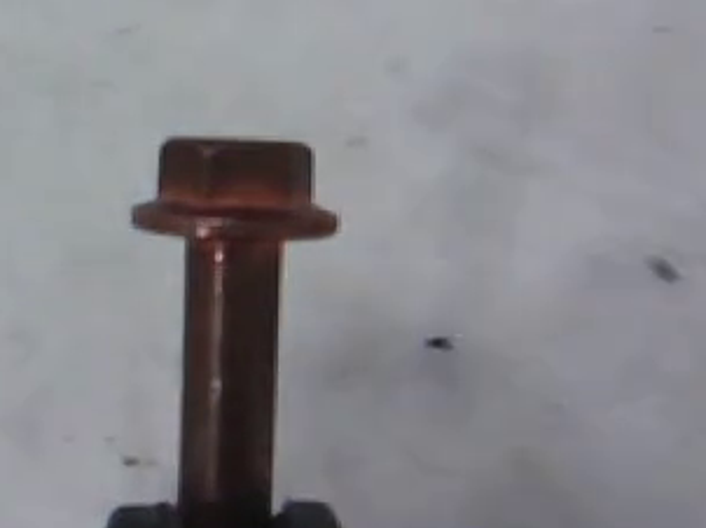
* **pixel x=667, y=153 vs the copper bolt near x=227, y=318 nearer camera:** the copper bolt near x=227, y=318
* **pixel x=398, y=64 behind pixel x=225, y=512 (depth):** 6.8 cm
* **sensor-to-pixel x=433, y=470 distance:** 16.6 cm
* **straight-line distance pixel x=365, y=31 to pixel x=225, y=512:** 9.0 cm
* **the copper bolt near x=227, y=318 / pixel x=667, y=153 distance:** 8.7 cm
